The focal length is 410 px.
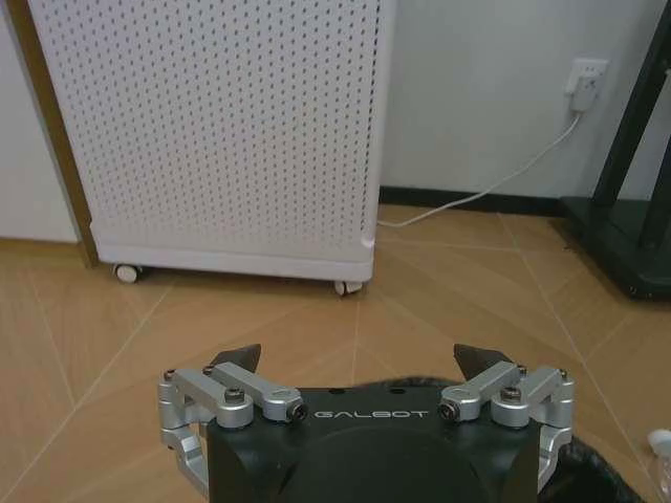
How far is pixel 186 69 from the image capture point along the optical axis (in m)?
0.644

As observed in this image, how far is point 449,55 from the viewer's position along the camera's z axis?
1.070 m

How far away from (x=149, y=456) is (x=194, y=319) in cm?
28.6

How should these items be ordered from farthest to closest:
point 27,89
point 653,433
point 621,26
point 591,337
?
1. point 621,26
2. point 591,337
3. point 27,89
4. point 653,433

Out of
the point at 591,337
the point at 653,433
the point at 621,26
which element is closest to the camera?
the point at 653,433

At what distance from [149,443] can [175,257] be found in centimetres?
37.4

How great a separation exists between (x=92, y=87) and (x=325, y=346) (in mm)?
583

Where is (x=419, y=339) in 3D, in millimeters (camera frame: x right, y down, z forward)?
(154, 152, 767)

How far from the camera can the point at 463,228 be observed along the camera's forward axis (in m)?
1.169

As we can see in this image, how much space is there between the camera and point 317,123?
668mm

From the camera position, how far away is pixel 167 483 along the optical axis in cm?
51.5

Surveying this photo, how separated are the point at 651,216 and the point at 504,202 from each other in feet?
1.330

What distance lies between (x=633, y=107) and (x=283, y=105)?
853mm

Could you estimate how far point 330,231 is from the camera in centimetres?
76.6

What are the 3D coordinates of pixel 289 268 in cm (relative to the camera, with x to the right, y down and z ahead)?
(-9.2, 2.3, 81.5)

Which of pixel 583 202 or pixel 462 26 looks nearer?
pixel 462 26

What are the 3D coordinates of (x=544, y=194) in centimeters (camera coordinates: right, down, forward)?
(62.1, -18.8, 122.8)

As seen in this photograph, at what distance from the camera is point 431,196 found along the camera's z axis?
1.255m

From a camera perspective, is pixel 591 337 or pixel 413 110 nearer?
pixel 591 337

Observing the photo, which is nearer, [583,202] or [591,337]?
[591,337]

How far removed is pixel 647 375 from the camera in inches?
27.84

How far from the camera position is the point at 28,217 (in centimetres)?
84.4

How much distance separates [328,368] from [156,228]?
1.397ft
